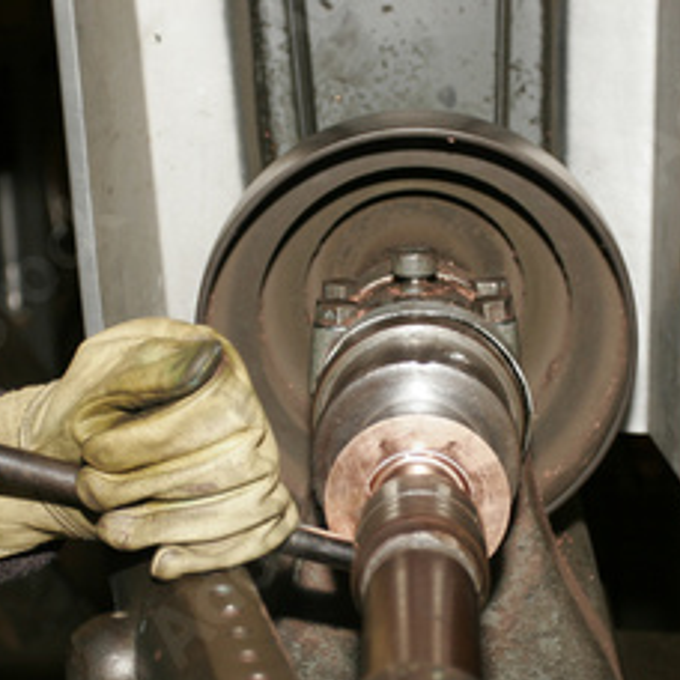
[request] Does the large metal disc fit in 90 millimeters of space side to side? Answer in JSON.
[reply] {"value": false}
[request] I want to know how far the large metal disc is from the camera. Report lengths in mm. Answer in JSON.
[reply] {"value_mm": 1261}
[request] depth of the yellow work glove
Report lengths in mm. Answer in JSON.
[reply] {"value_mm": 1039}
